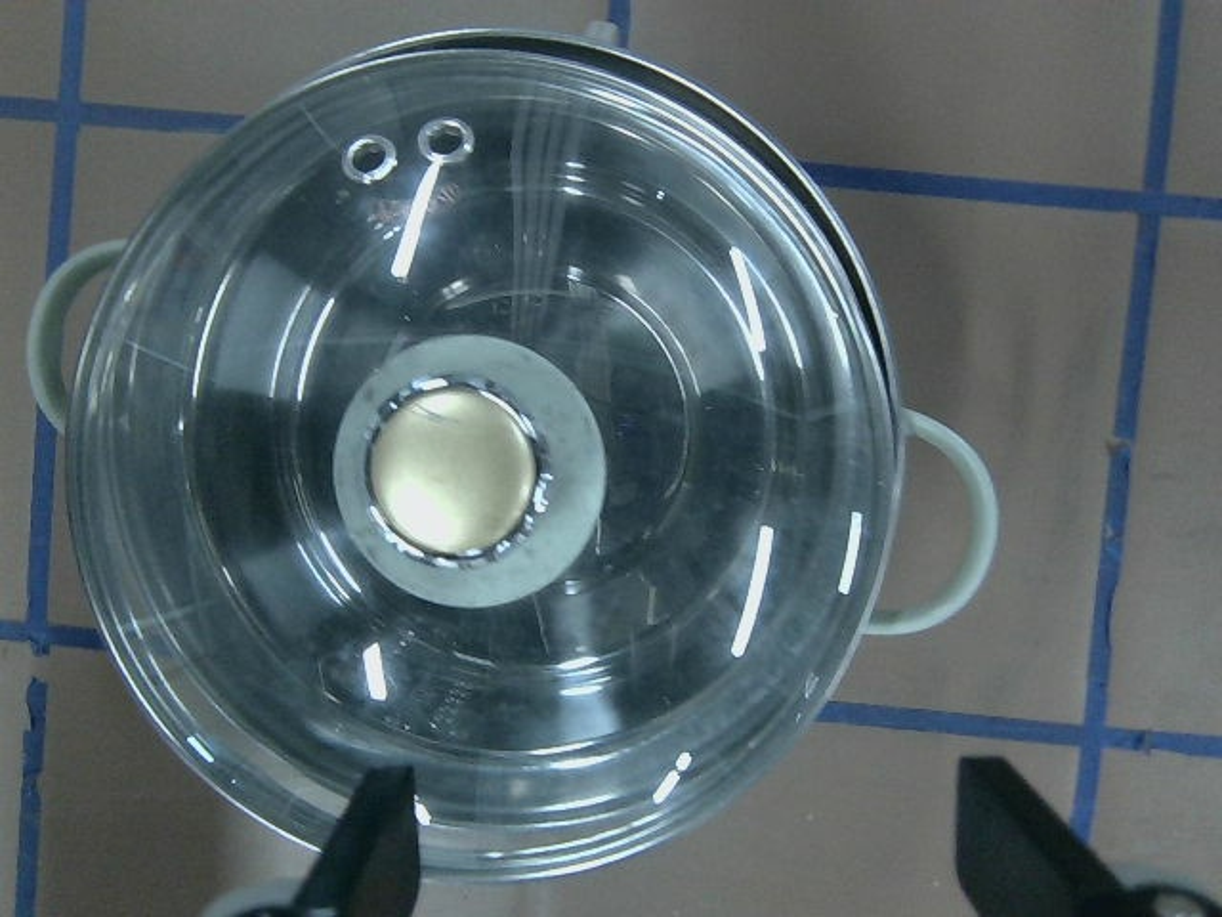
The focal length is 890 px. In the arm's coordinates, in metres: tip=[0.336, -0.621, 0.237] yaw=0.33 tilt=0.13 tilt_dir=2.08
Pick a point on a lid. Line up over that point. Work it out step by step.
Lid: pixel (485, 444)
Going straight down, the gripper lands at: (656, 594)
Gap right in the image: about -0.041 m
Gap up in the image: about 0.063 m
Image right, in the arm's axes = (cos(yaw), sin(yaw)) = (cos(0.33), sin(0.33)) = (0.946, 0.324)
Image up, in the arm's axes = (-sin(yaw), cos(yaw)) = (-0.324, 0.946)
Move = gap right * image right + gap up * image up = -0.041 * (0.946, 0.324) + 0.063 * (-0.324, 0.946) = (-0.059, 0.046) m
Goal = tip + move = (0.336, -0.621) + (-0.059, 0.046) = (0.277, -0.575) m
Length of the move = sqrt((-0.059)^2 + 0.046^2) = 0.075 m
Lined up to begin with (within 0.02 m)? 0.075 >= 0.02, so no
